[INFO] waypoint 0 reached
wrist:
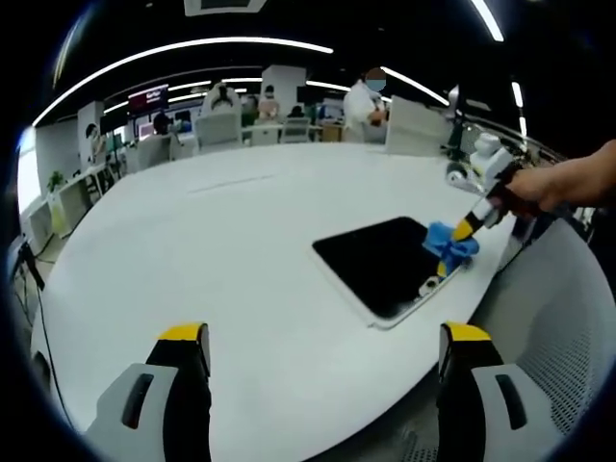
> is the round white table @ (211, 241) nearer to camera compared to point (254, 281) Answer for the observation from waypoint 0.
no
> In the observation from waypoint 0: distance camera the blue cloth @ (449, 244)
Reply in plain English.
The camera is 29 cm from the blue cloth @ (449, 244).
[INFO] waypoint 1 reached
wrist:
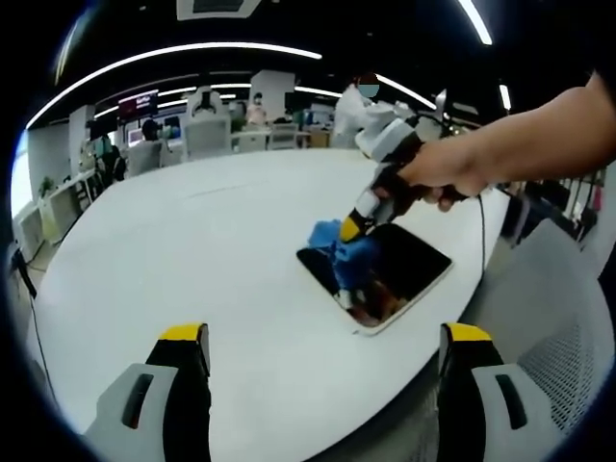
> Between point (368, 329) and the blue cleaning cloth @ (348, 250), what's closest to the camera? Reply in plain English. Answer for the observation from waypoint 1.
That would be point (368, 329).
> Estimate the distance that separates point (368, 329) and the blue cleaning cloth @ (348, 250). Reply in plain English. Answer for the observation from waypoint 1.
I'd say 10 cm.
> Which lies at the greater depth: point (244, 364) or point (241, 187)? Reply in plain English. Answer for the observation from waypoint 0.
Point (241, 187) is the farther one.
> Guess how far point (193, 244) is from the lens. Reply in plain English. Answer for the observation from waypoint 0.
It's 29 cm away.
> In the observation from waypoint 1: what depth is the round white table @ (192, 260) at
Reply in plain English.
Around 27 cm.
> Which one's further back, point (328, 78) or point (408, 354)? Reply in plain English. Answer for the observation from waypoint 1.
It's point (328, 78).
